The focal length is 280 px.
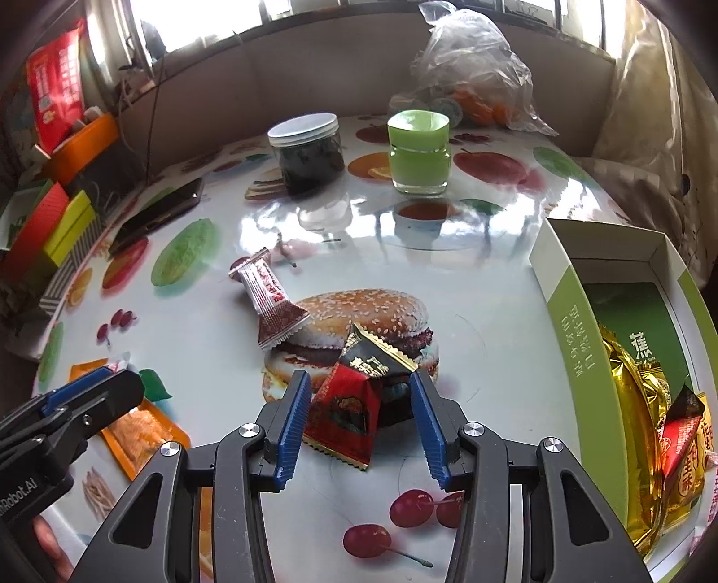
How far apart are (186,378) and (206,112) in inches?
20.03

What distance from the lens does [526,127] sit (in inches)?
10.25

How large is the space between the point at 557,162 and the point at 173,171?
2.074 feet

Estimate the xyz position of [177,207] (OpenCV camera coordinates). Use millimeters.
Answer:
(-220, -120, 271)

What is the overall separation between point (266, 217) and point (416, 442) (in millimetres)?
215

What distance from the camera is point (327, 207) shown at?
0.224m

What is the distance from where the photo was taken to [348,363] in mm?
117

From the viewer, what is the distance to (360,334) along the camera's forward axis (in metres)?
0.128

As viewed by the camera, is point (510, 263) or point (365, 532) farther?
point (510, 263)

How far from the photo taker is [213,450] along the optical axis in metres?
0.071

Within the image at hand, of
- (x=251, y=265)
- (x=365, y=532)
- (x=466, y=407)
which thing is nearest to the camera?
(x=365, y=532)

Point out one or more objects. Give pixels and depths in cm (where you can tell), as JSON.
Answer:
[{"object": "white lid", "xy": [304, 128], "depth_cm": 21.0}, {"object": "green jar", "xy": [420, 153], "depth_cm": 18.7}, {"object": "table", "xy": [485, 296], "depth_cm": 15.1}, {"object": "clear plastic bag", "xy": [471, 67]}, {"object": "green box", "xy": [579, 332], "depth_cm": 10.3}]

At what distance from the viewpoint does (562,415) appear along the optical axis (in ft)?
0.337

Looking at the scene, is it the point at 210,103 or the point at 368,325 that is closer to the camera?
the point at 368,325

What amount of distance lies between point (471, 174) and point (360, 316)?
0.624ft

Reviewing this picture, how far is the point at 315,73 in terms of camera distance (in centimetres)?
34.8

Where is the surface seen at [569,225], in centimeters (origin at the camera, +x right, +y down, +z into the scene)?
(13.2, -5.0, 12.9)

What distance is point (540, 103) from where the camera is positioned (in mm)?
341
